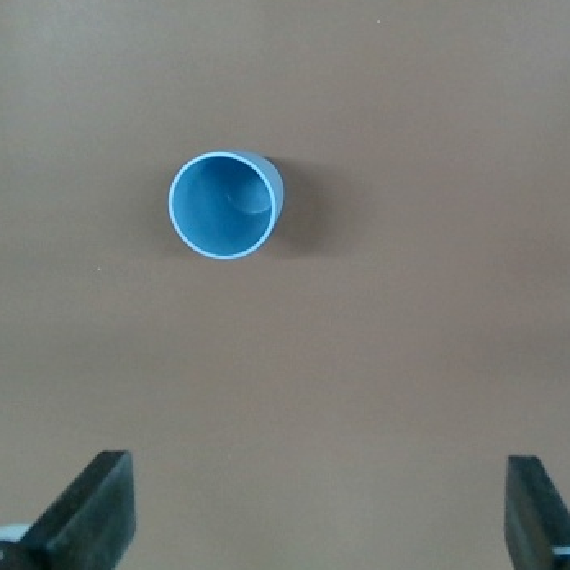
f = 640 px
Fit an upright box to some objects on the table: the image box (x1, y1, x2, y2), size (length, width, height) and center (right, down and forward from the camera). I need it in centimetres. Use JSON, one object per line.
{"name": "blue cup", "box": [169, 151, 283, 260], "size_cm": [8.6, 7.5, 10.5], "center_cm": [-4.0, -7.4, 51.6]}

